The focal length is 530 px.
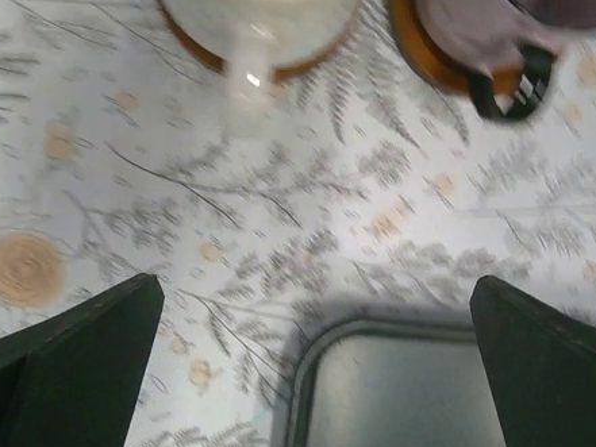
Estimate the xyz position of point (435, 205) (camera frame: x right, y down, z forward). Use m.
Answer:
(0.078, -0.010, 0.293)

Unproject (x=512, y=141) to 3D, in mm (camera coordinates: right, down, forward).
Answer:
(123, -47, 294)

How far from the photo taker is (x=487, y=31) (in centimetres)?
22.4

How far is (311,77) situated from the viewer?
28.2cm

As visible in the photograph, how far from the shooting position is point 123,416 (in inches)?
5.03

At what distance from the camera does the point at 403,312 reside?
0.297 metres

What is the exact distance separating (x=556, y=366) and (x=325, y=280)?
19.7 cm

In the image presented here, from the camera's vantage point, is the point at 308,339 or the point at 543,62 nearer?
the point at 543,62

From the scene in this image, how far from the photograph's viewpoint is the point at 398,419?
0.300 meters

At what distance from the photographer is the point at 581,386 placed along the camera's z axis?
0.088 metres

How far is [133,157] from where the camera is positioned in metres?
0.278

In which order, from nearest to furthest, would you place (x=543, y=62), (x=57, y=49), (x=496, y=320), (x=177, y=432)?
(x=496, y=320), (x=543, y=62), (x=57, y=49), (x=177, y=432)

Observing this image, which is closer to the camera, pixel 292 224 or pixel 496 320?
pixel 496 320

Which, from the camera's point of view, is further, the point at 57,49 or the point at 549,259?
the point at 549,259

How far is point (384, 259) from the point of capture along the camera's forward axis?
29.3 centimetres

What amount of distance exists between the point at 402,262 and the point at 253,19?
0.522 feet

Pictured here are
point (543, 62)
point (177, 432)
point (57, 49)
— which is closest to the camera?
point (543, 62)

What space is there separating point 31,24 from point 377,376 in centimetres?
26.0

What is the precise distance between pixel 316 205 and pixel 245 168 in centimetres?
4.4

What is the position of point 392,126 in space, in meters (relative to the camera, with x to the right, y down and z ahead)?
(0.052, -0.054, 0.288)

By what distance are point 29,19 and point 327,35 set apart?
15.6 cm

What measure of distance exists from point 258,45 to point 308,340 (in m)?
0.165

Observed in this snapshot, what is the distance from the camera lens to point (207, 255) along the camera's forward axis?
11.22 inches
